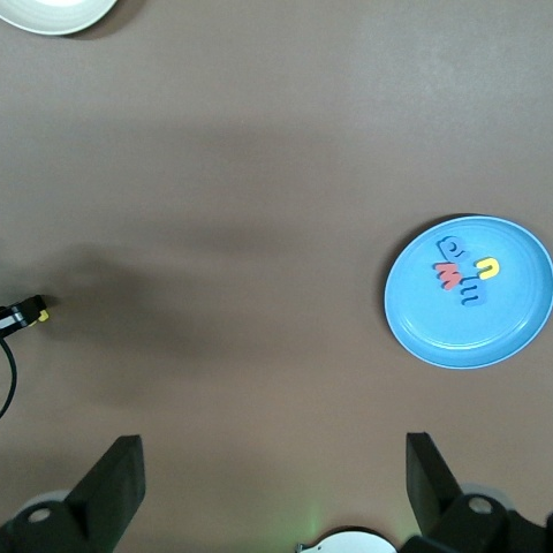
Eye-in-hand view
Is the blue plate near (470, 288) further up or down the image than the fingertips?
up

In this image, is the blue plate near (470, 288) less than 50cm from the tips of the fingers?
yes

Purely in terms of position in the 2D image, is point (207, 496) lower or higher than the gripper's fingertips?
lower

